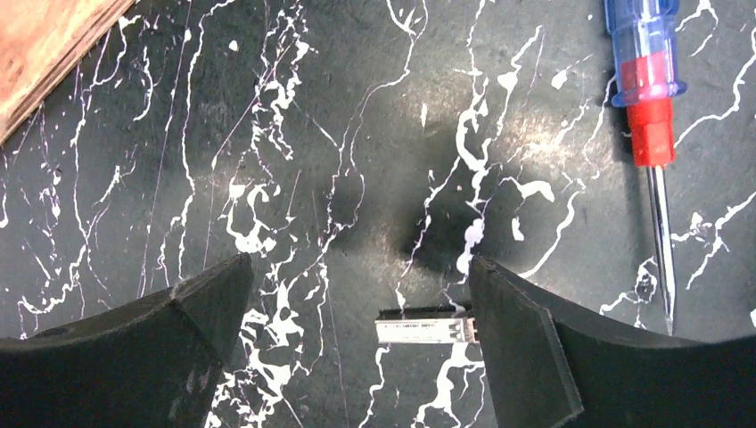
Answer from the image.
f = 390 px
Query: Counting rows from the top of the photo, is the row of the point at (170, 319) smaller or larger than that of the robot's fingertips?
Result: Larger
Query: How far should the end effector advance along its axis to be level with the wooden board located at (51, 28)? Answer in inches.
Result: Approximately 4.9 inches
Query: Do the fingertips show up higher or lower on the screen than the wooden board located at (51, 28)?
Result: Lower
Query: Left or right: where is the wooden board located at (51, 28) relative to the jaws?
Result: Left
